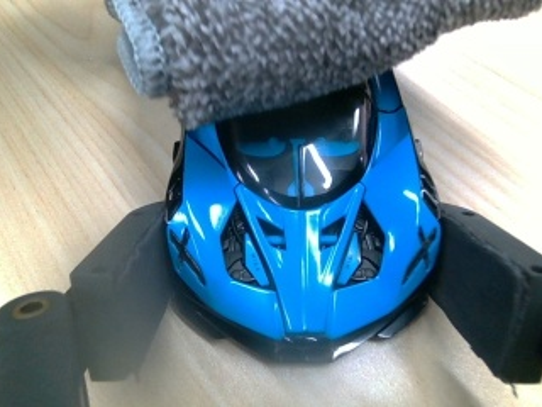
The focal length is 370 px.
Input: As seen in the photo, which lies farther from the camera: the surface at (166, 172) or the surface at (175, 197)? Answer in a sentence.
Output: The more distant is the surface at (166, 172).
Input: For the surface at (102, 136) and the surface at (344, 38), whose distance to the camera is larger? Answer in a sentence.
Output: My answer is the surface at (102, 136).
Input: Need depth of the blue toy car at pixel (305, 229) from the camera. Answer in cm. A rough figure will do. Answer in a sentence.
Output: The blue toy car at pixel (305, 229) sits about 8 cm away.
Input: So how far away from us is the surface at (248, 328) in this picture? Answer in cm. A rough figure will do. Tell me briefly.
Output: 7 cm from the camera.
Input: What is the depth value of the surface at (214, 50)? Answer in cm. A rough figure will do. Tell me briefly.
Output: 7 cm from the camera.
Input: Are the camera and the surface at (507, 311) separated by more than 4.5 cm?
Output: yes
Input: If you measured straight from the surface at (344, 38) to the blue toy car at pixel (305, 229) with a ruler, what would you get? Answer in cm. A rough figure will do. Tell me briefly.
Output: Around 4 cm.
